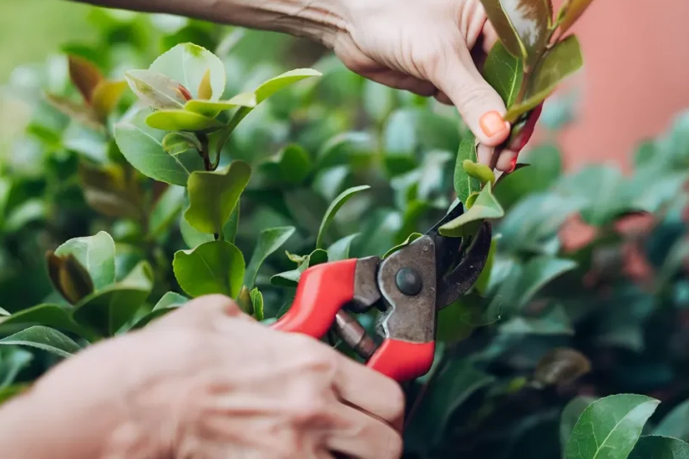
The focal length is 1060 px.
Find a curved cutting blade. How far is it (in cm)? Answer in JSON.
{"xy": [463, 268], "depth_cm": 50.4}
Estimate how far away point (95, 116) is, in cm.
66.0
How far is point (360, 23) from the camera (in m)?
0.575
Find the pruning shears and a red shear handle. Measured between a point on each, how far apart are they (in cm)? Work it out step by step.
Pruning shears: pixel (392, 295), depth ≈ 49.0 cm
Red shear handle: pixel (319, 298), depth ≈ 47.5 cm
Gap across the image ≈ 3.3 cm
Depth gap = 49.0 - 47.5 = 1.5 cm
Distance = √(gap across the image² + depth gap²) = √(3.3² + 1.5²) = 3.6 cm
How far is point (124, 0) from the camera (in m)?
0.596
